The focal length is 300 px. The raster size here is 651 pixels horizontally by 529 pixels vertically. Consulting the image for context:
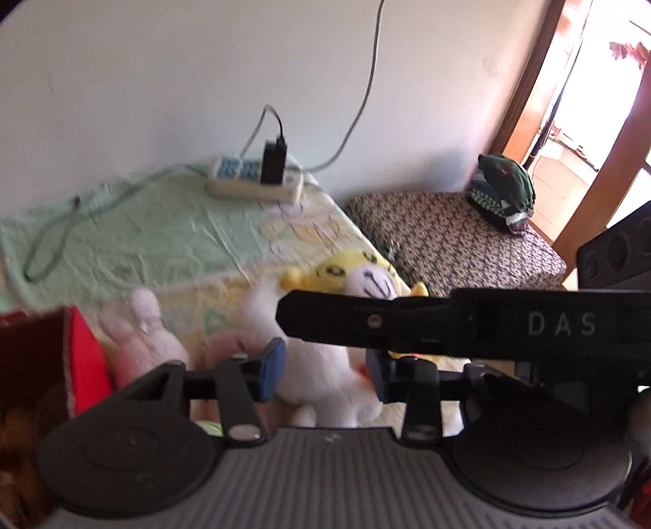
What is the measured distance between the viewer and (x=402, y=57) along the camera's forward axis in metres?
0.592

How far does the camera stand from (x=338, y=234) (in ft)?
1.581

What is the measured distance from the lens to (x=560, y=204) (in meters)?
1.496

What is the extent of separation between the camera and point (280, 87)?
1.714 feet

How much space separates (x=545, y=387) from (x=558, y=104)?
1431 millimetres

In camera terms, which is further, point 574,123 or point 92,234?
point 574,123

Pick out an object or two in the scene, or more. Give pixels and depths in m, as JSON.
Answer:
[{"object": "red box", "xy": [84, 362], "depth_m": 0.144}, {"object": "green cap", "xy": [506, 191], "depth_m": 0.853}, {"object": "white plush rabbit", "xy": [322, 382], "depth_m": 0.228}, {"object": "pink plush rabbit", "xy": [143, 342], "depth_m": 0.212}, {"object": "power strip", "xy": [252, 182], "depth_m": 0.475}, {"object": "yellow tiger plush", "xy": [358, 276], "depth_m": 0.307}]

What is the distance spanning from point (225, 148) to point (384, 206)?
0.447 meters

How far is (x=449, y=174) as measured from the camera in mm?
1046

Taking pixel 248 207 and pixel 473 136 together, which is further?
pixel 473 136

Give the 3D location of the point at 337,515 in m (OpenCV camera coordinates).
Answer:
(0.000, 0.041, 0.038)

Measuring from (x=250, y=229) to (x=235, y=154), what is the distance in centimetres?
24.6

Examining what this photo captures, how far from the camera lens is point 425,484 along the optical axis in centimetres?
4.4

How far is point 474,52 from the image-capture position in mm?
658

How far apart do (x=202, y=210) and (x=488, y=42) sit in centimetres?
92.9

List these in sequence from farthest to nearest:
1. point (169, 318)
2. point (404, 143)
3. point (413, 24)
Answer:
point (404, 143) → point (413, 24) → point (169, 318)

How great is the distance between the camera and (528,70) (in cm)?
76.7

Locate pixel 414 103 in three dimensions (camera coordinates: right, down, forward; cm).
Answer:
(21.2, -45.7, 72.2)
